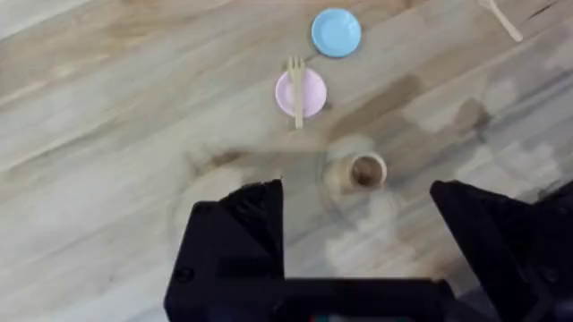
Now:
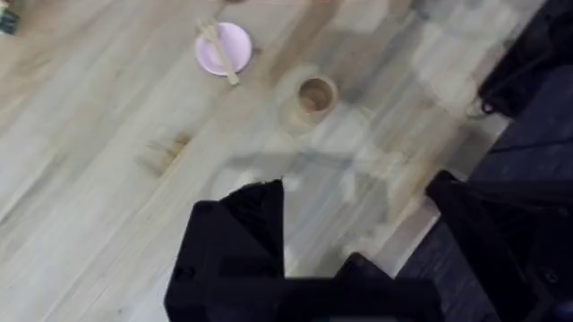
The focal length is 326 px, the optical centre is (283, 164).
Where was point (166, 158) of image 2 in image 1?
[210, 164]
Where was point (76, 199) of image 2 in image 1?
[114, 166]
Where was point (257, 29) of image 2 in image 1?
[335, 88]
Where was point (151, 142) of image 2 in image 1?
[203, 145]
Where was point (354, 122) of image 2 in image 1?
[385, 204]
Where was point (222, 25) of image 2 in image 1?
[308, 71]
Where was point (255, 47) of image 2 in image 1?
[327, 102]
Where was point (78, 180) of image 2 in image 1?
[123, 150]
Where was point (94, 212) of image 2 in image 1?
[125, 185]
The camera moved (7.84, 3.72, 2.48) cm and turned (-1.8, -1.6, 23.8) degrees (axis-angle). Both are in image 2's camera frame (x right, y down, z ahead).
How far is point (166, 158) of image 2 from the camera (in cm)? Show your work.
In image 1: (210, 164)
Lens distortion: small
Corrected for the turn = (210, 164) rotated by (1.8, 1.6, -23.8) degrees = (223, 181)
Parallax in x = 223 - 166 = 57 px
Pixels from centre = 223 - 283 = -60 px
Depth = (focal length * move right - pixels from centre * move ahead) / parallax = (326 * 7.84 - (-60) * 2.48) / 57 = (2555.84 - (-148.8)) / 57 = 2704.64 / 57 = 47.4 cm
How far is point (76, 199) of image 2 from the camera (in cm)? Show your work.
In image 1: (114, 166)
Lens distortion: small
Corrected for the turn = (114, 166) rotated by (1.8, 1.6, -23.8) degrees = (138, 221)
Parallax in x = 138 - 76 = 62 px
Pixels from centre = 138 - 283 = -145 px
Depth = (focal length * move right - pixels from centre * move ahead) / parallax = (326 * 7.84 - (-145) * 2.48) / 62 = (2555.84 - (-359.6)) / 62 = 2915.44 / 62 = 47.0 cm
